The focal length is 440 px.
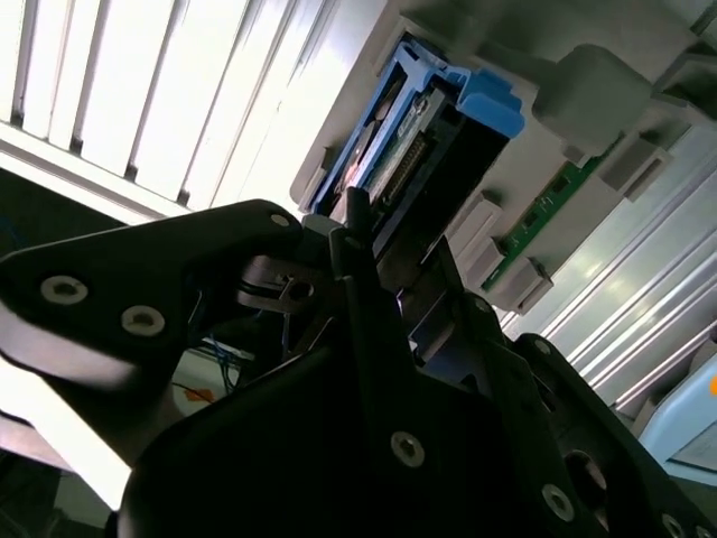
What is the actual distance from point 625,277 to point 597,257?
0.03 meters

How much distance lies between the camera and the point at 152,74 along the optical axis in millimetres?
286

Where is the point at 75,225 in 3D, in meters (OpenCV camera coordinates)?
(-0.809, -0.117, 1.260)

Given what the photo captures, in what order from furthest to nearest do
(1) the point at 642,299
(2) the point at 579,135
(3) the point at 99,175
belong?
(1) the point at 642,299, (3) the point at 99,175, (2) the point at 579,135

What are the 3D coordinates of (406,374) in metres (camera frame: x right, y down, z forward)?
(0.009, 0.019, 0.079)

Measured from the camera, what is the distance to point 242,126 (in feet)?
0.99

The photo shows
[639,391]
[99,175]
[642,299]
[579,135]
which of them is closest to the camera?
[579,135]

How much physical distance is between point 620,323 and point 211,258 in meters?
0.39

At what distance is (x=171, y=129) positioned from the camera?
0.30m

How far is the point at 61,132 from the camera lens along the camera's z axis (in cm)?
30.7

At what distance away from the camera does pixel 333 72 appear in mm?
282

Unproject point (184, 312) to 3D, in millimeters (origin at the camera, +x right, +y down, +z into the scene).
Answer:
(-29, 8, 75)

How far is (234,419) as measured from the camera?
0.07 m

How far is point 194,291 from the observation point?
9.1 cm

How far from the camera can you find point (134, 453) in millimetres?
62

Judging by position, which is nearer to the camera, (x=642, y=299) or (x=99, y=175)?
(x=99, y=175)

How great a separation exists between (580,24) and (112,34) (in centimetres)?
28.5

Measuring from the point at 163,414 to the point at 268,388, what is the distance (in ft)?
0.05

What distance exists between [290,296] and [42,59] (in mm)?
289

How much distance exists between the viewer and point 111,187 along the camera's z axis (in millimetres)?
327

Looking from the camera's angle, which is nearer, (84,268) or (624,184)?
(84,268)

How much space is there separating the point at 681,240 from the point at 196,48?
1.222 feet

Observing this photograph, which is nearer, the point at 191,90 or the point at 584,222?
the point at 191,90
